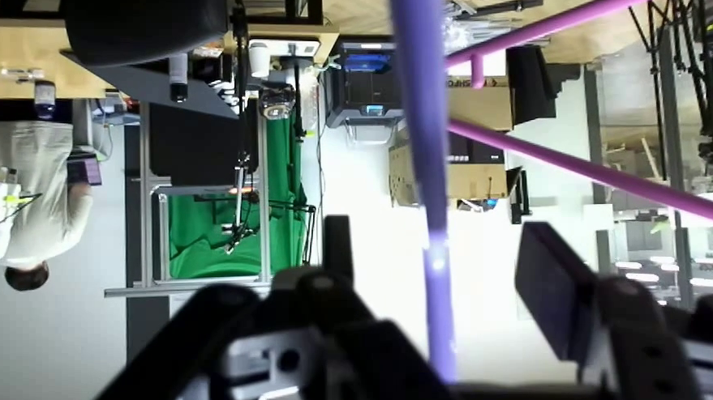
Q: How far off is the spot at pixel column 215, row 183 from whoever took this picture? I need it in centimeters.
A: Roughly 276.2 cm.
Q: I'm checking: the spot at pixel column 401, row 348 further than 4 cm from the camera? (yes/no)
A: Yes
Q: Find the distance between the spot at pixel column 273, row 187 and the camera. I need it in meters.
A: Maybe 3.832 m.
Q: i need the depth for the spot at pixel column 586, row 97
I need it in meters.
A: The spot at pixel column 586, row 97 sits about 5.191 m away.
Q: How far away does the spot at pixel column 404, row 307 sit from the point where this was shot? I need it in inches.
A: It's 191.6 in away.
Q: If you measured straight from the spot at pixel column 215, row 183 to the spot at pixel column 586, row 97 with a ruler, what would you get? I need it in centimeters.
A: Approximately 367.2 cm.
